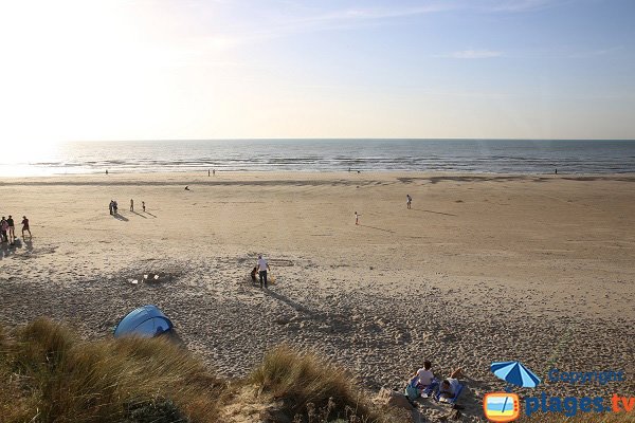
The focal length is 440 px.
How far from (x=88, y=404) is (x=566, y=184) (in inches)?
1971

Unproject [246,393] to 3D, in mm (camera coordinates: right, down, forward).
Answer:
(-988, 2526, 6102)

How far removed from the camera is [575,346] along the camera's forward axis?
1062 cm

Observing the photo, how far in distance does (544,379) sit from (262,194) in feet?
102

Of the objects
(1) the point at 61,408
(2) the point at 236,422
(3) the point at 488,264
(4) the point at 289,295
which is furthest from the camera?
(3) the point at 488,264

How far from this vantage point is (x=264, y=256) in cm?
1866

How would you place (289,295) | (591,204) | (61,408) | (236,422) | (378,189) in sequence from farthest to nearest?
(378,189), (591,204), (289,295), (236,422), (61,408)

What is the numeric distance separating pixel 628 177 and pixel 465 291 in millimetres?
52362

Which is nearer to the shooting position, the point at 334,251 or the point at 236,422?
the point at 236,422

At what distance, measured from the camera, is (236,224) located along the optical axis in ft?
83.5

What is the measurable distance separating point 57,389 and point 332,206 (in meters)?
27.7

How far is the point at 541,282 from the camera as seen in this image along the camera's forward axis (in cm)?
1534

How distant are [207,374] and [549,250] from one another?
57.2 ft

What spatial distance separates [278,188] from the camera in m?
41.7

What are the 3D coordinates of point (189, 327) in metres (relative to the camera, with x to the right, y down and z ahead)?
(-3.31, 3.01, 11.45)

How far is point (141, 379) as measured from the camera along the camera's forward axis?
17.2 ft

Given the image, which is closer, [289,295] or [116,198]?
[289,295]

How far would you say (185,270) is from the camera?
16.3 metres

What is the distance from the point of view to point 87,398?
4352 millimetres

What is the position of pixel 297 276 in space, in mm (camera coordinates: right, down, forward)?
(-704, 2341, 15859)

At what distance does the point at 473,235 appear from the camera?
74.3 feet

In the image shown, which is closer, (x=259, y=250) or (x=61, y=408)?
(x=61, y=408)

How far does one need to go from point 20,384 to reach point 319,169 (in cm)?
6562
